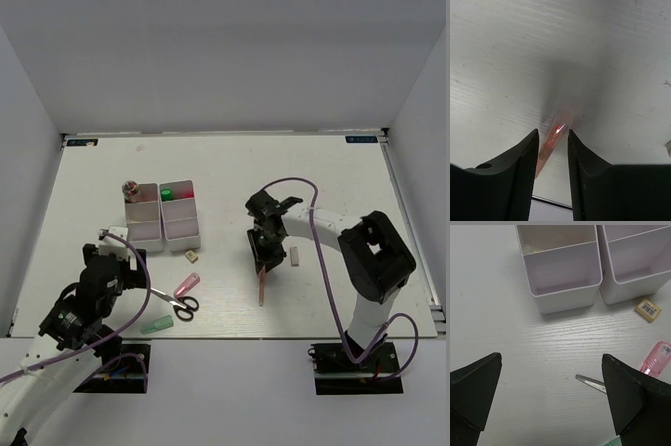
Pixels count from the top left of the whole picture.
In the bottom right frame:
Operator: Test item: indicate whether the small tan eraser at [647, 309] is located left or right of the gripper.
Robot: right
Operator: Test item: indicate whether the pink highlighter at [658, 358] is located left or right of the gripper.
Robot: right
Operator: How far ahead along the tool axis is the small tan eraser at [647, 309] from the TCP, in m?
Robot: 0.13 m
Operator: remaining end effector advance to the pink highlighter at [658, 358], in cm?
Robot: 6 cm
